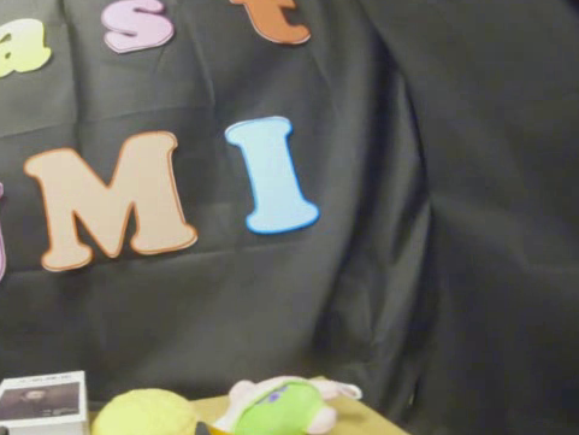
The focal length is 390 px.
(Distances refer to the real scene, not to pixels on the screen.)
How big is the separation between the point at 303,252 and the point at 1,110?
874 millimetres

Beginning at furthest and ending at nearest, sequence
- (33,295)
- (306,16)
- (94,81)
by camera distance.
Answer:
1. (306,16)
2. (94,81)
3. (33,295)

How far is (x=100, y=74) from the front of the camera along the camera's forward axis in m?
0.889

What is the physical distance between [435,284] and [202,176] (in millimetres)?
643

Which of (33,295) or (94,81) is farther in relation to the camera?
(94,81)

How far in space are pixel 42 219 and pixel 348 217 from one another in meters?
0.723

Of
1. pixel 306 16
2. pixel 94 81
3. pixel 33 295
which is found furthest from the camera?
pixel 306 16

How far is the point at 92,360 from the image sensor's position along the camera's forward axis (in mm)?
783

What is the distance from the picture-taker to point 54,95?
33.40 inches

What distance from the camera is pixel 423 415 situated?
2.971ft

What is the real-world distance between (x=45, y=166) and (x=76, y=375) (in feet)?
1.908

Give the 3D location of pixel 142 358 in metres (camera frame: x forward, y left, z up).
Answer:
(0.819, 0.328, -0.379)

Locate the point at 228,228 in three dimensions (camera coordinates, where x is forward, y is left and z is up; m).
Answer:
(0.903, 0.141, -0.029)

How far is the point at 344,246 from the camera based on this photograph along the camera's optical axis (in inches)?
36.36

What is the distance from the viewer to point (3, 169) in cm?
78.5

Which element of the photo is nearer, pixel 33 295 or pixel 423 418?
pixel 33 295

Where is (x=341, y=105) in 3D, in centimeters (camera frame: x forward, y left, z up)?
(97.3, -15.5, 31.9)

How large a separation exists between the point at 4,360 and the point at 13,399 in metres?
0.393

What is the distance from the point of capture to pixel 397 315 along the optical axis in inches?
36.06

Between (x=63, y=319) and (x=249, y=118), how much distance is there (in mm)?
726

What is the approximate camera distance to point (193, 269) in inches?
34.27

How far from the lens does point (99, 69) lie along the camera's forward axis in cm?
89.1
